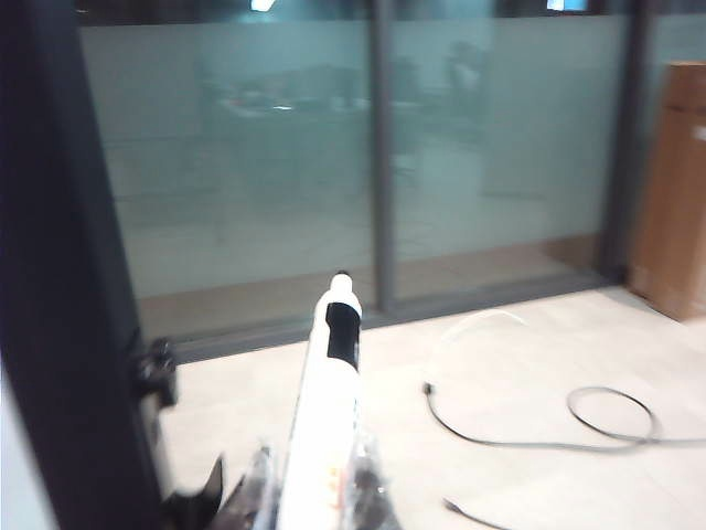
the pen at [329, 407] z distance from camera (m) = 0.11
depth at pixel [218, 195] (m) = 1.68
the dark upright post at [67, 276] or pixel [198, 149] in front = dark upright post at [67, 276]
measured depth of pixel [613, 424] (m) = 1.44
the pen at [329, 407] ↔ the dark upright post at [67, 276] distance (m) = 0.07
depth to pixel [70, 104] (m) = 0.12
